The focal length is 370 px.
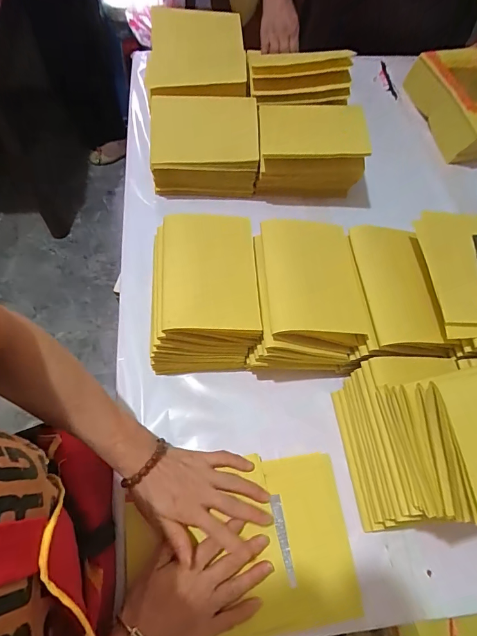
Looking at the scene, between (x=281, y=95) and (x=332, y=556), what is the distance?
64.2 cm

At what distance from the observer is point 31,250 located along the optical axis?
65.78 inches

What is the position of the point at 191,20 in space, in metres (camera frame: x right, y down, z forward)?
(-0.086, -0.547, 0.680)

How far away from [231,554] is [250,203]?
50.9cm

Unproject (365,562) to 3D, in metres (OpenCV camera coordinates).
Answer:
(0.139, 0.268, 0.405)

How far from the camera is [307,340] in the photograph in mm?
413

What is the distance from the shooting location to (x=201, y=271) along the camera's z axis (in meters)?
0.441

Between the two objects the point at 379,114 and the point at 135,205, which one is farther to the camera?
the point at 379,114

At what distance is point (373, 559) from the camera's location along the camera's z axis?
1.339 ft

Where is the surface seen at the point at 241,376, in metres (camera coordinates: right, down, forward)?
(0.004, 0.079, 0.495)

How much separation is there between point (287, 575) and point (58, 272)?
157.2cm

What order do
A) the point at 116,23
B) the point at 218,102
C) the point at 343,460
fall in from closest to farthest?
the point at 343,460 < the point at 218,102 < the point at 116,23

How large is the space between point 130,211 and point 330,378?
403 millimetres

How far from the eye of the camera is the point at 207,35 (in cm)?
70.8

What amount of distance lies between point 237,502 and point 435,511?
19.1cm

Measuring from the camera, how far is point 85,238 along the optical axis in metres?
1.683

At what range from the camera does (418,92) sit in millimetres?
738

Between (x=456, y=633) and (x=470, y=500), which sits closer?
(x=470, y=500)

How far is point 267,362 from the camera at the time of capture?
0.452 metres

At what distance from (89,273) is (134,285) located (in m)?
1.139

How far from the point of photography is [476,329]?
16.17 inches

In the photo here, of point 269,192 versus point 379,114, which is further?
point 379,114

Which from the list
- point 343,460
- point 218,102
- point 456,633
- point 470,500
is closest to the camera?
point 470,500
